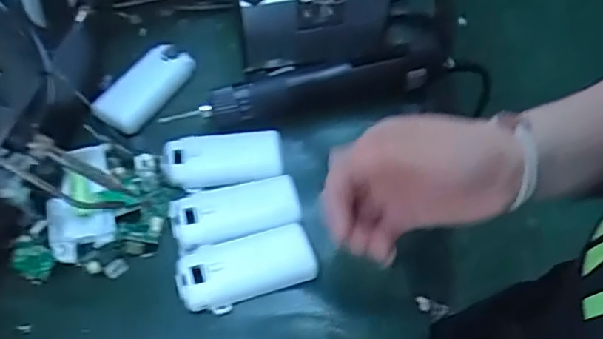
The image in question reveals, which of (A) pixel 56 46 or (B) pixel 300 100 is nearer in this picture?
(A) pixel 56 46

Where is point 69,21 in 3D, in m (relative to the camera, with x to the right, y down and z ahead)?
(-0.180, -0.115, 0.454)

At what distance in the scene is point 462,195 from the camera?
363 millimetres

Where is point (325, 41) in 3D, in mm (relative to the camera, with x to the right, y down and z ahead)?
(21, -112, 521)

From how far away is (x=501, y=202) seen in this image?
1.247ft

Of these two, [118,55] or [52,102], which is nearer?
[52,102]

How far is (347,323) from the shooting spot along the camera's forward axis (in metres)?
0.405

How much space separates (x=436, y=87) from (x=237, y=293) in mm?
251

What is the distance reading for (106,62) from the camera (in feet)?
1.724

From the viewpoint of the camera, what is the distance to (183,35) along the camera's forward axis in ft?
1.816

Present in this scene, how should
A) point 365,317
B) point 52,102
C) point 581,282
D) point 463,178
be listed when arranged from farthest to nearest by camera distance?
point 52,102 > point 365,317 > point 463,178 > point 581,282

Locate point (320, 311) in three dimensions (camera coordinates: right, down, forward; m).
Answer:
(0.013, 0.098, 0.410)

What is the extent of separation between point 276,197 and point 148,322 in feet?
0.426

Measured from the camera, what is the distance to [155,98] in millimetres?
505

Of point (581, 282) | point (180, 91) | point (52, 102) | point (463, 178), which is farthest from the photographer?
point (180, 91)

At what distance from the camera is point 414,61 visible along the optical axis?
1.652ft

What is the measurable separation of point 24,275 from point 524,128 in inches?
14.00

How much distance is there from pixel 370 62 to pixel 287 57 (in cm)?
7.8

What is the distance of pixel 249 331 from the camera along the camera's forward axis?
0.399 meters

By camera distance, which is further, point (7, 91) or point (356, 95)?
point (356, 95)

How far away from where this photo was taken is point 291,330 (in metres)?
0.403

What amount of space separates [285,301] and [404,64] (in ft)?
0.721

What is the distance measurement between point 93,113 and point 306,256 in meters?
0.213
